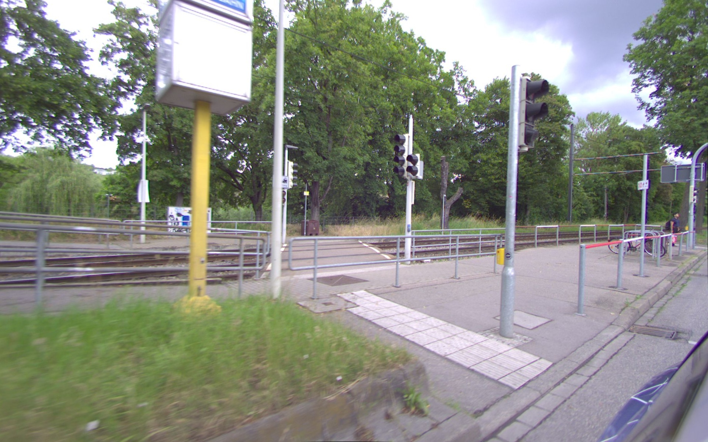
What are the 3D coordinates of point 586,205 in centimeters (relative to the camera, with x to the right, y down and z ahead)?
(2982, -135, 4593)

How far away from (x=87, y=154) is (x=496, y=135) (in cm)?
2946

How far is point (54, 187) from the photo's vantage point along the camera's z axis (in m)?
46.6

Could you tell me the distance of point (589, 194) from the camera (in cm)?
4614

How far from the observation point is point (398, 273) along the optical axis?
8.06m

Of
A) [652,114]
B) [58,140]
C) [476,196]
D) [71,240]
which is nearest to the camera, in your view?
[71,240]

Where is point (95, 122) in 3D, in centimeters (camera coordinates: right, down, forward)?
(-991, -354, 1427)

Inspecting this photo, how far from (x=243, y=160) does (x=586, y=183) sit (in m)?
45.3

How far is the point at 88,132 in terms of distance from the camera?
57.5 ft

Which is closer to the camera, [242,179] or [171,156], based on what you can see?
[171,156]

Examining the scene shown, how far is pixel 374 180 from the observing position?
2963 cm

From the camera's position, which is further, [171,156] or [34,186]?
[34,186]

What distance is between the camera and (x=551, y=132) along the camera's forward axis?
33.4 meters

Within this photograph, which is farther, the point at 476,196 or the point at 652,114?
the point at 476,196

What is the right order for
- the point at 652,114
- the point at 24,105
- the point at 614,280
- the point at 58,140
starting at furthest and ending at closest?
the point at 652,114 → the point at 58,140 → the point at 24,105 → the point at 614,280

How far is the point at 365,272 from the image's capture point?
8.34 m

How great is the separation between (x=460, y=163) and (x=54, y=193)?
49589 mm

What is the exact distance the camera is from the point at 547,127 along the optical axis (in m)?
31.3

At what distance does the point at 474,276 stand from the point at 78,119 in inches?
602

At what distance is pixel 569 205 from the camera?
141 feet

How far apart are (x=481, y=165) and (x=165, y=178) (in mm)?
24290

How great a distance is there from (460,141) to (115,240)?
2709 centimetres

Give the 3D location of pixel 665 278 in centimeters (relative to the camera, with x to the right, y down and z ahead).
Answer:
(747, 140, 866)
